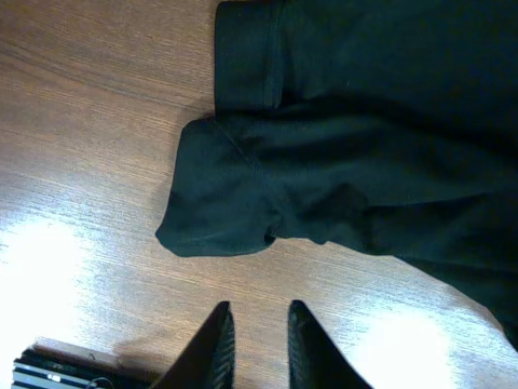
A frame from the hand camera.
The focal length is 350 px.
The gripper is, relative to the ribbed cuff in this image, on the right.
In order to be centred horizontally, the black garment located at (x=404, y=139) would have to be shifted to the left.
Considering only the image's vertical axis, the way the ribbed cuff lies from the black garment located at (x=404, y=139) is up.
